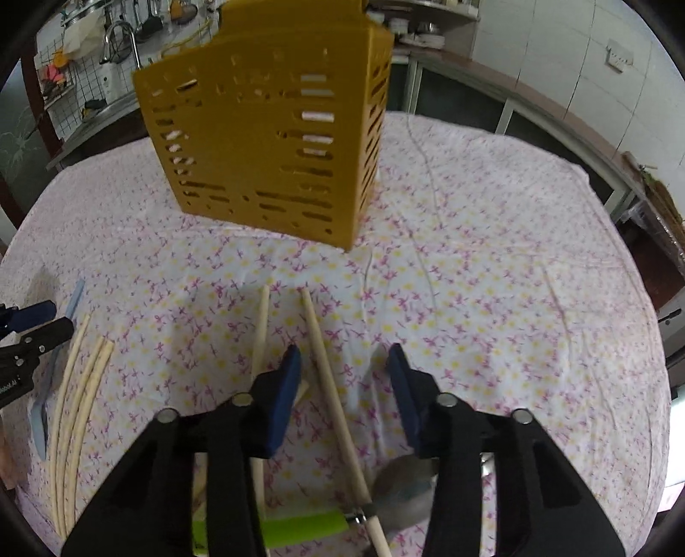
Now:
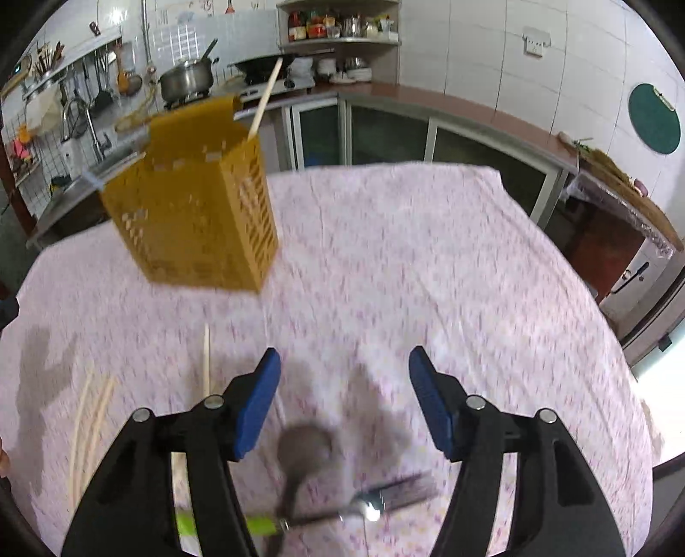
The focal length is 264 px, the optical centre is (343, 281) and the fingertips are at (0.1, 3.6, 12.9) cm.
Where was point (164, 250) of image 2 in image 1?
[214, 166]
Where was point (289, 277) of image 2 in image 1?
[395, 234]
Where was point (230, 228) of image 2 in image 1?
[346, 143]
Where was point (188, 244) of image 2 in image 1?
[259, 162]
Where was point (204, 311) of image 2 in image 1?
[263, 261]
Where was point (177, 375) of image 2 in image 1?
[210, 355]
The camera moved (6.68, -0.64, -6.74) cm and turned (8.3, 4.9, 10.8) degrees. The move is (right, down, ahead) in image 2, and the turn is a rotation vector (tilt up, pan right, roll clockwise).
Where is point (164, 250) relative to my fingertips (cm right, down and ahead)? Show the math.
Same point in image 1: (214, 166)
Lens distortion: too large to triangulate
Estimated depth ≈ 20.6 cm
Right of the camera ≈ -16.9 cm
Down from the camera ≈ -3.0 cm
Offset = (right, down, depth) − fingertips = (-16.9, -3.0, 20.6) − (0.1, 3.6, 12.9) = (-17.0, -6.6, 7.7) cm
Is that point where the fingertips would close? no
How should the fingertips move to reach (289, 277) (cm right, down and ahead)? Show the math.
Same point in image 1: (395, 234)
Lens distortion: small
Corrected for the turn = (395, 234) rotated by (-8.3, -4.9, -10.8) degrees = (365, 266)
Disparity in x = 365 − 289 = 76 px
Pixels from centre = 365 − 343 = 22 px
Depth = (focal length × move right − pixels from centre × move ahead) / disparity = (264 × 6.68 − 22 × (-6.74)) / 76 = (1763.52 − (-148.28)) / 76 = 1911.8 / 76 = 25.2 cm
Right of the camera = (x − centre x) × depth / focal length = (289 − 343) × 25.2 / 264 = -5.2 cm
Down from the camera = (y − centre y) × depth / focal length = (277 − 281) × 25.2 / 264 = -0.4 cm
Offset = (right, down, depth) − fingertips = (-5.2, -0.4, 25.2) − (0.1, 3.6, 12.9) = (-5.3, -4.0, 12.3) cm
Is that point where the fingertips would close? no
